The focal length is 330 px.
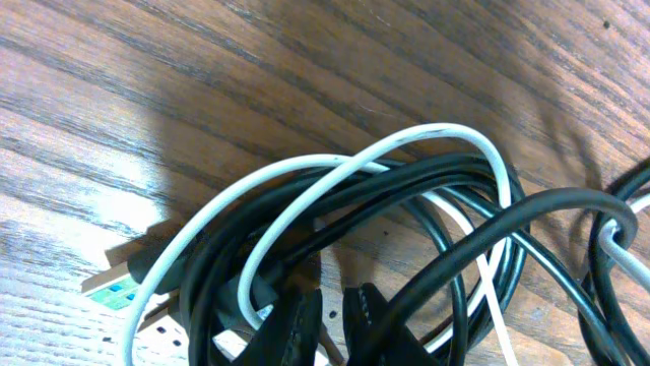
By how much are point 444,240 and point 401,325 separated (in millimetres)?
42

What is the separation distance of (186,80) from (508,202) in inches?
3.71

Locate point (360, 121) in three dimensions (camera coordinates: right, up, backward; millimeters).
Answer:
(9, 17, -89)

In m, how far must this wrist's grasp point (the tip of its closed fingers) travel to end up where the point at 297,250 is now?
0.017

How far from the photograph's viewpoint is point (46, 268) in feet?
0.273

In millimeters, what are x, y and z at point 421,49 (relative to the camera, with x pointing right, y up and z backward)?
(25, 36, -87)

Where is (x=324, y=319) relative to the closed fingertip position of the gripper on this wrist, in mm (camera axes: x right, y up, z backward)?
(0, -9, -8)

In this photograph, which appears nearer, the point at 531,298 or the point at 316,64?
the point at 316,64

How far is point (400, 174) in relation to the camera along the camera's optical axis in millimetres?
89

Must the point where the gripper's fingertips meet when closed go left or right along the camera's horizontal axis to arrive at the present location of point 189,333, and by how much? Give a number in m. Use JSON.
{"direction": "left", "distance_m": 0.036}

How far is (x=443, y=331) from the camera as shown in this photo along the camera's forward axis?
0.373 feet

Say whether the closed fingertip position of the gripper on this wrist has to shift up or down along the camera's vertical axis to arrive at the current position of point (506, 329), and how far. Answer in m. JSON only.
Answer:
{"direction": "down", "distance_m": 0.020}

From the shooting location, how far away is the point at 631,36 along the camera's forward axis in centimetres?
9.8

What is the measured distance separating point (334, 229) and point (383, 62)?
0.151 feet

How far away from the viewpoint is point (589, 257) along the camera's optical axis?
11.7 cm

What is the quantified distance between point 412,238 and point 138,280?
77mm

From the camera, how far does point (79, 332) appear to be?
8.9cm

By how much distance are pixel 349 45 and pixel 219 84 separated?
0.034m

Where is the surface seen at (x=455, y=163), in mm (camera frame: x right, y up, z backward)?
(36, 6, -92)

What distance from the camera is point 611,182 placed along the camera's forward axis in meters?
0.112

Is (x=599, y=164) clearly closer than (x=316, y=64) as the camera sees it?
No

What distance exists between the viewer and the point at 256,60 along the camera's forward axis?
80 mm

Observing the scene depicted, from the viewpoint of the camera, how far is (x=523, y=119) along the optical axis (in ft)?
0.322

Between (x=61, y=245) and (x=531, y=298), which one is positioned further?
(x=531, y=298)

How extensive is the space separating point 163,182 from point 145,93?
0.072ft
